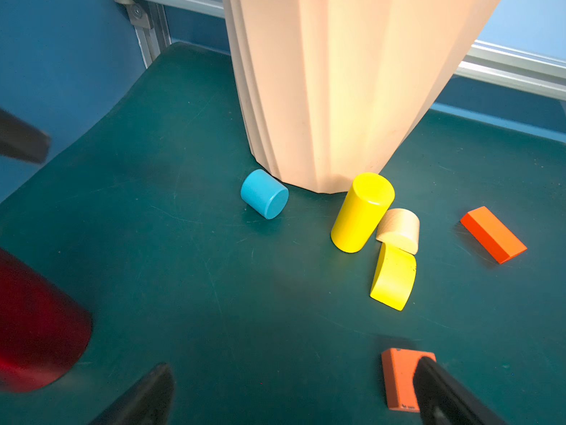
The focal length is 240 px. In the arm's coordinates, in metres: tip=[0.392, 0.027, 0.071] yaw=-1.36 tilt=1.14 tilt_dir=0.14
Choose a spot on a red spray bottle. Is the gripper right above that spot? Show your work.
Red spray bottle: at (7, 314)
Going straight down, the gripper lands at: (277, 386)
Offset right in the image ~ -0.112 m
Offset up in the image ~ 0.014 m
Image right, in the arm's axes = (cos(yaw), sin(yaw)) = (cos(-1.36), sin(-1.36)) = (0.209, -0.978)
Image up, in the arm's axes = (-sin(yaw), cos(yaw)) = (0.978, 0.209)
Move = offset right * image right + offset up * image up = -0.112 * (0.209, -0.978) + 0.014 * (0.978, 0.209) = (-0.010, 0.112) m
Goal = tip + move = (0.392, 0.027) + (-0.010, 0.112) = (0.382, 0.139) m
Distance to move = sqrt((-0.010)**2 + 0.112**2) = 0.112 m
Lined up (within 0.02 m)? 0.112 >= 0.02, so no
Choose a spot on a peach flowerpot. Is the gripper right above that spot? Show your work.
Peach flowerpot: at (344, 86)
Going straight down, the gripper lands at: (277, 386)
Offset right in the image ~ 0.024 m
Offset up in the image ~ 0.126 m
Image right, in the arm's axes = (cos(yaw), sin(yaw)) = (cos(-1.36), sin(-1.36)) = (0.209, -0.978)
Image up, in the arm's axes = (-sin(yaw), cos(yaw)) = (0.978, 0.209)
Move = offset right * image right + offset up * image up = 0.024 * (0.209, -0.978) + 0.126 * (0.978, 0.209) = (0.128, 0.003) m
Goal = tip + move = (0.392, 0.027) + (0.128, 0.003) = (0.520, 0.030) m
Distance to move = sqrt(0.128**2 + 0.003**2) = 0.128 m
Lined up (within 0.02 m)? 0.128 >= 0.02, so no
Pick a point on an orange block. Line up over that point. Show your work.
Orange block: at (398, 378)
Going straight down, the gripper lands at: (277, 386)
Offset right in the image ~ 0.068 m
Offset up in the image ~ 0.002 m
Image right, in the arm's axes = (cos(yaw), sin(yaw)) = (cos(-1.36), sin(-1.36)) = (0.209, -0.978)
Image up, in the arm's axes = (-sin(yaw), cos(yaw)) = (0.978, 0.209)
Move = offset right * image right + offset up * image up = 0.068 * (0.209, -0.978) + 0.002 * (0.978, 0.209) = (0.016, -0.066) m
Goal = tip + move = (0.392, 0.027) + (0.016, -0.066) = (0.408, -0.039) m
Distance to move = sqrt(0.016**2 + (-0.066)**2) = 0.068 m
Lined up before moving (within 0.02 m)? 0.068 >= 0.02, so no
